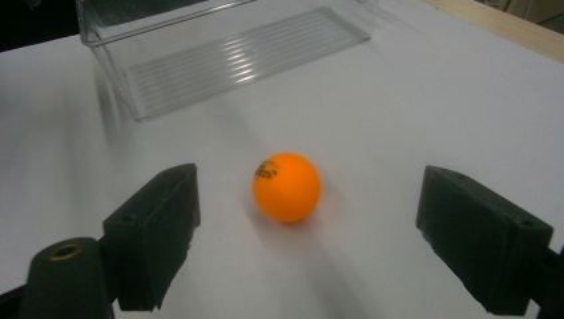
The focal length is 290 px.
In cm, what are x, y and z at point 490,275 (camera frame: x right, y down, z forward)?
(5.0, 2.8, 6.9)

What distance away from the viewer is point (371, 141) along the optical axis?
0.716ft

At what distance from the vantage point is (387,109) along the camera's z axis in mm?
239

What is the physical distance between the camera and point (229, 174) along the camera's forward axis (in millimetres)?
207

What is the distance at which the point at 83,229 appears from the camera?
0.187 metres

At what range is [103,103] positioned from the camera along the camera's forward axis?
0.880ft

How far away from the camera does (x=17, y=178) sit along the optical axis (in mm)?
217

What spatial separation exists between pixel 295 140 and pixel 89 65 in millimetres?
249

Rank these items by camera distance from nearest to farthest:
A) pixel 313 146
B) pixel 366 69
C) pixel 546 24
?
pixel 313 146, pixel 366 69, pixel 546 24

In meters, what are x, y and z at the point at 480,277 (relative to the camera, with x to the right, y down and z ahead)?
(0.050, 0.029, 0.071)

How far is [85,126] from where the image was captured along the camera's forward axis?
0.249 metres

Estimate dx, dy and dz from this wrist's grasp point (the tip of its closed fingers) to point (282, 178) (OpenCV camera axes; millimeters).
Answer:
(-8, 4, 42)

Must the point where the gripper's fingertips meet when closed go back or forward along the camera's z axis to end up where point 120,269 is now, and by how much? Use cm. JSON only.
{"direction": "back", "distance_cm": 5.7}

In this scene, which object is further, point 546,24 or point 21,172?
point 546,24

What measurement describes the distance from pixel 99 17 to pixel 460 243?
0.313 m

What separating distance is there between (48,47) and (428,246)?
43.9 cm

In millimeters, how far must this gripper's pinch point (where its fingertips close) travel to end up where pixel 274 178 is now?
44

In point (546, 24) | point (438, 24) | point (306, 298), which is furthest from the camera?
point (546, 24)

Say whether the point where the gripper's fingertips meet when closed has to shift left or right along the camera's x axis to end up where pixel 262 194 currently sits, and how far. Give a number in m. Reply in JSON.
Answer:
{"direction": "left", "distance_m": 0.019}

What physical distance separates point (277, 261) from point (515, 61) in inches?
11.28

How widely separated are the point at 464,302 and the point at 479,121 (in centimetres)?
14.2

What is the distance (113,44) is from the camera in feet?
0.644

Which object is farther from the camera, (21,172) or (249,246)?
(21,172)

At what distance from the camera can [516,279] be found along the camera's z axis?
0.065m

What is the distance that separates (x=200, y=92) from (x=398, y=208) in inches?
7.67

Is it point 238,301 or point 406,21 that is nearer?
point 238,301

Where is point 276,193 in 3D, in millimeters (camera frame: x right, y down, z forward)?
(-3, 18, 154)
